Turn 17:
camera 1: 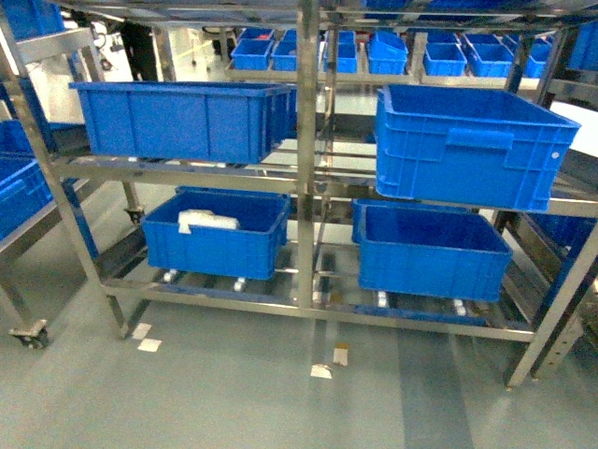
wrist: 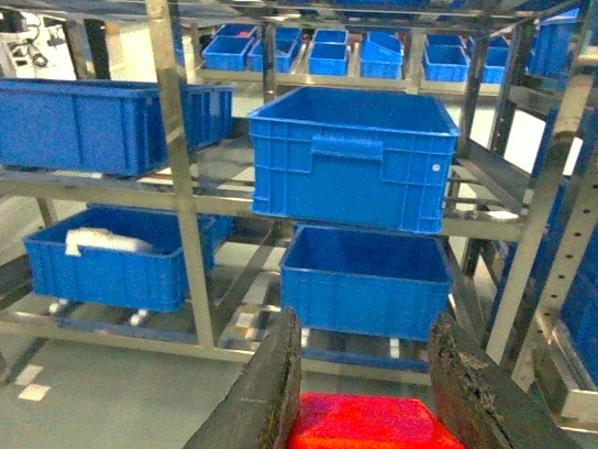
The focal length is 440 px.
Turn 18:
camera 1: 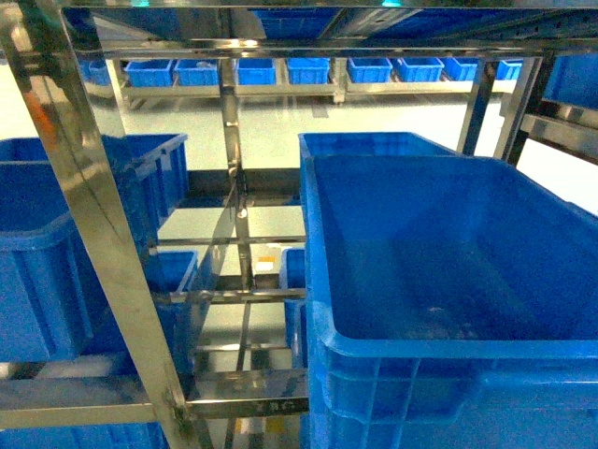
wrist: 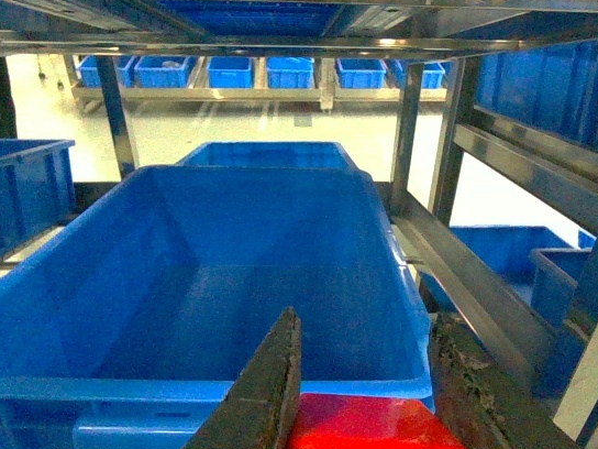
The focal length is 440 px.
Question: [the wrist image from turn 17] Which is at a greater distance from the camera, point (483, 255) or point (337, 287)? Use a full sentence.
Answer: Of the two, point (483, 255) and point (337, 287), the farther is point (483, 255).

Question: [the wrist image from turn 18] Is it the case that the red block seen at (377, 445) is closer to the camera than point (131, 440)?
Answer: yep

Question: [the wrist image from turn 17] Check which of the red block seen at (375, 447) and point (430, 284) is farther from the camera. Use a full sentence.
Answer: Given the red block seen at (375, 447) and point (430, 284), the farther one from the lens is point (430, 284).

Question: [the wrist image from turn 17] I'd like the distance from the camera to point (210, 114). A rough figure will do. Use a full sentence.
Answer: The image puts point (210, 114) at a depth of 133 cm.

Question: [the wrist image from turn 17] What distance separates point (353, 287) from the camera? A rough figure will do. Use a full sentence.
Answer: Point (353, 287) sits 106 cm from the camera.

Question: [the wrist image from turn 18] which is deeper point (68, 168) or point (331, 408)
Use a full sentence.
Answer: Of point (68, 168) and point (331, 408), the more distant from the viewpoint is point (68, 168).

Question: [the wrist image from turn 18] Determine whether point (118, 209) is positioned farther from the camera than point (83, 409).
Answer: yep

